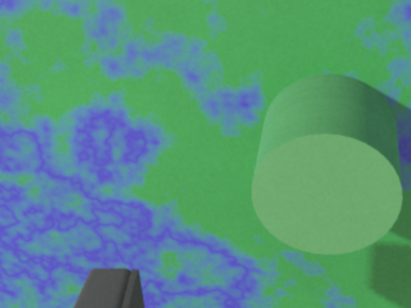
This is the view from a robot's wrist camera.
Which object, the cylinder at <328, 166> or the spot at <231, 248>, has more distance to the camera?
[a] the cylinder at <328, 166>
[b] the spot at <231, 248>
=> b
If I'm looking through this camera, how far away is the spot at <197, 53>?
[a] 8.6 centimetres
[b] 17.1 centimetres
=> b
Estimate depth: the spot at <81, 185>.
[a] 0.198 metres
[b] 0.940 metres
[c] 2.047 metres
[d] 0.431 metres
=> a
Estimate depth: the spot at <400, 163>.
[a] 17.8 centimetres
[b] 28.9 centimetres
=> a
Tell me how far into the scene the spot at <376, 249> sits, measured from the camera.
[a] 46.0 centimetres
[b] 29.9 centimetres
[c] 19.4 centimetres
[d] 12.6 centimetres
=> c
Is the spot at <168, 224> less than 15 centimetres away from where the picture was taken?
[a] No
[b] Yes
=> a
